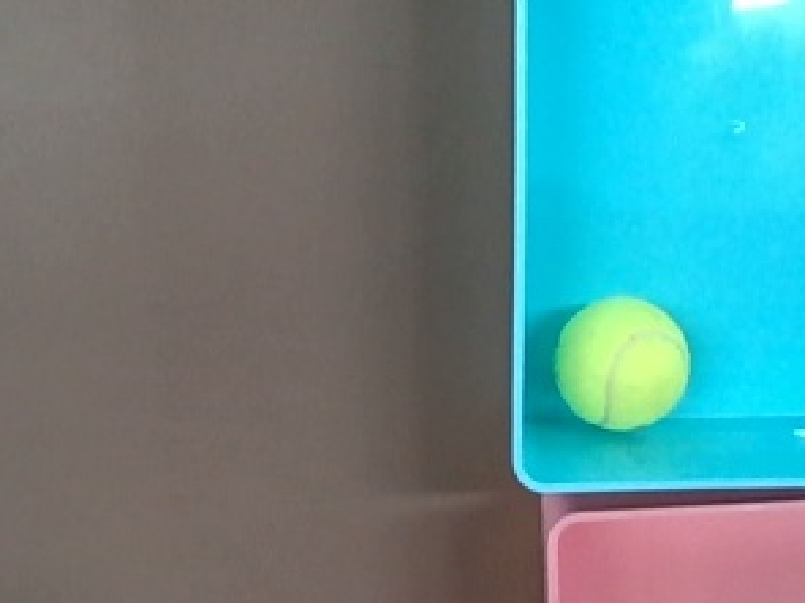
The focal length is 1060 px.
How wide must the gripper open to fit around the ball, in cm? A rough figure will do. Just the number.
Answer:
6
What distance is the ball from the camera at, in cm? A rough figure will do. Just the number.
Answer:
50
